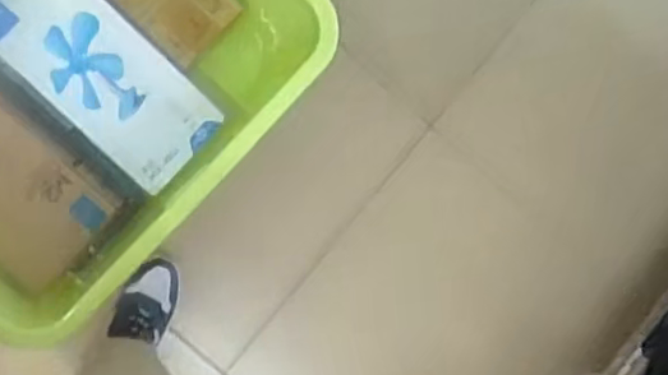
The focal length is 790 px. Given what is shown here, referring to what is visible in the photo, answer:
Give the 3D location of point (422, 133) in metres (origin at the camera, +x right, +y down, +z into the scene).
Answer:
(0.160, -0.102, 1.526)

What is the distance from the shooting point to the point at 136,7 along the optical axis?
36.63 inches

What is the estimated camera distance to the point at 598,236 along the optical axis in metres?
1.54

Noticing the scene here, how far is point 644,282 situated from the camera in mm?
1428

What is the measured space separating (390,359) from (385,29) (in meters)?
0.62

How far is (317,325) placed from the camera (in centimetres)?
151.7

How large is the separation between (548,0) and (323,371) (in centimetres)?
80.7

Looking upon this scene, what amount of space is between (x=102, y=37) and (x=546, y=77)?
0.94 m

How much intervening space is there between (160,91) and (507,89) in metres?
0.83

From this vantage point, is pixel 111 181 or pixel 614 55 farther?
pixel 614 55

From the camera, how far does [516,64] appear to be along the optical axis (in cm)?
155.1

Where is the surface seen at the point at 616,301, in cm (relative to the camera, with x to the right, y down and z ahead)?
(46.4, 18.9, 143.1)

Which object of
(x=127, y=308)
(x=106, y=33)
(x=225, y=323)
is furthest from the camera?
(x=225, y=323)

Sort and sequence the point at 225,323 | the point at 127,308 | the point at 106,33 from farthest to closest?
1. the point at 225,323
2. the point at 127,308
3. the point at 106,33

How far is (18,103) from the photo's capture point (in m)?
0.85

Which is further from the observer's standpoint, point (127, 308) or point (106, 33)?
point (127, 308)

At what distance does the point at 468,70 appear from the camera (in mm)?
1530

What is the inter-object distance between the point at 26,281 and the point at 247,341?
656 mm

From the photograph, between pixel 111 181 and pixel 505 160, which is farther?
pixel 505 160

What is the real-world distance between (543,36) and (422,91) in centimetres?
24.7

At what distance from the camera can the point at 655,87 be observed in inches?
61.15

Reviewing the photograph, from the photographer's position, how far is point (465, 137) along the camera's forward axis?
1.54 metres

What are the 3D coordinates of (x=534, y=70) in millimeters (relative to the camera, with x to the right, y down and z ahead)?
(368, -220, 1554)
